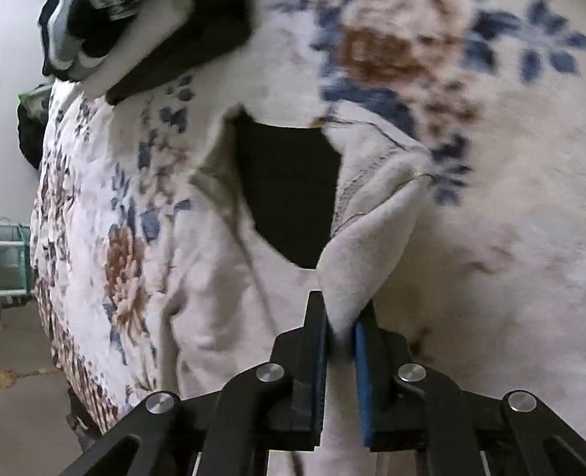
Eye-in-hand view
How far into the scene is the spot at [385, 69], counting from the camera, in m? 0.203 meters
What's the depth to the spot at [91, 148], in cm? 53.1 centimeters
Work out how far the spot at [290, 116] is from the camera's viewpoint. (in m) 0.253 meters
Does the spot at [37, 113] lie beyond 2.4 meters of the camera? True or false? false
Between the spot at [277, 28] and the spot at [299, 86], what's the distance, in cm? 6.3 centimeters
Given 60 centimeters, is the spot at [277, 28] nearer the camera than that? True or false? true
